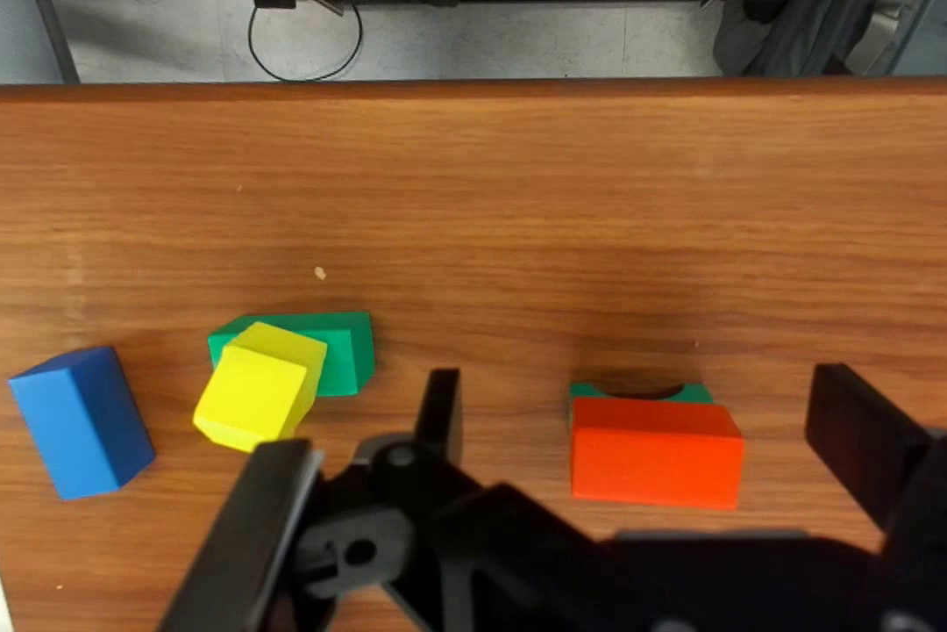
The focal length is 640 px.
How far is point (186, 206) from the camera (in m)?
0.28
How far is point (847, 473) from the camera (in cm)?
14.4
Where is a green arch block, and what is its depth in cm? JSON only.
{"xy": [693, 392], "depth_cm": 28.6}
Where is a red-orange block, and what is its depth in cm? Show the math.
Position in the image: (658, 461)
Edges: (570, 446), (743, 458)
Apparent size = sqrt((743 - 570)^2 + (458 - 446)^2) = 173 px
True size ≈ 6.4 cm
Depth = focal length * true size / apparent size = 640 * 6.4 / 173 = 23.7 cm
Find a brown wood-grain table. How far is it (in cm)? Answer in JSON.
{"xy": [530, 193], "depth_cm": 27.3}
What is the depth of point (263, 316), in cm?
28.8
